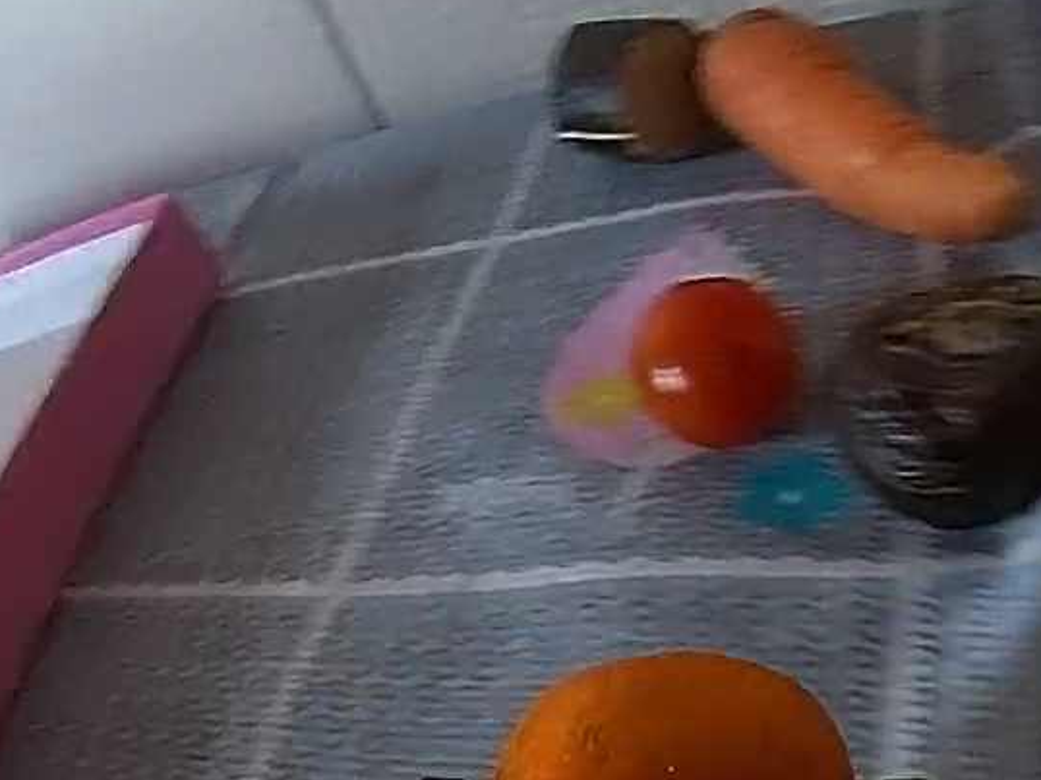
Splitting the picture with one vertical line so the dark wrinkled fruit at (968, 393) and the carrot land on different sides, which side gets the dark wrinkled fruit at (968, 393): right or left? Right
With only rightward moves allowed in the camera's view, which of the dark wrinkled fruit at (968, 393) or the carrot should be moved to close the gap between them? The carrot
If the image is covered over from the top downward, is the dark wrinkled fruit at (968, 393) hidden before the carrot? No
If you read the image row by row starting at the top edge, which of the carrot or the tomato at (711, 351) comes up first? The carrot
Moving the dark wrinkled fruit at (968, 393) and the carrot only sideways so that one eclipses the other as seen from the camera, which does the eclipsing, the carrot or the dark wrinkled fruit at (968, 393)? The dark wrinkled fruit
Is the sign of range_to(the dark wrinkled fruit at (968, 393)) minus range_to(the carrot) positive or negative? Negative
